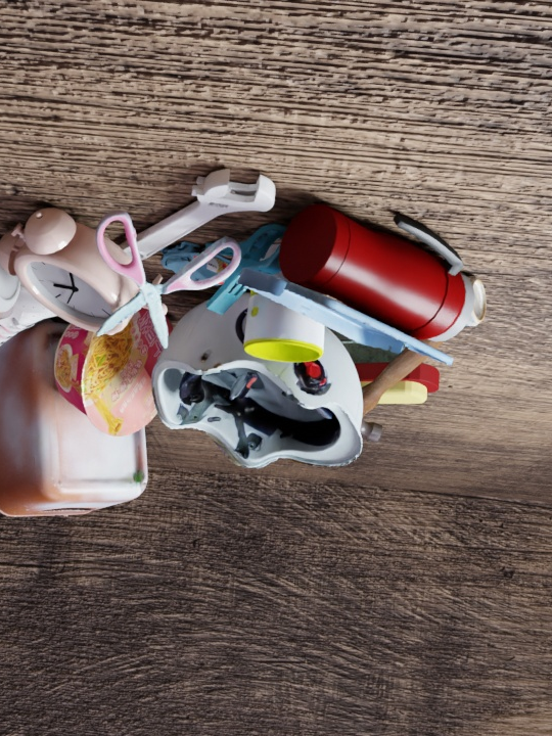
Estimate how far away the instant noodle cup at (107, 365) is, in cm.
123.3
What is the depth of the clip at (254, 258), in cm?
93.4
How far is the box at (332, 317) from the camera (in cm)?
88.6
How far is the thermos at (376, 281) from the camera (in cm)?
89.9
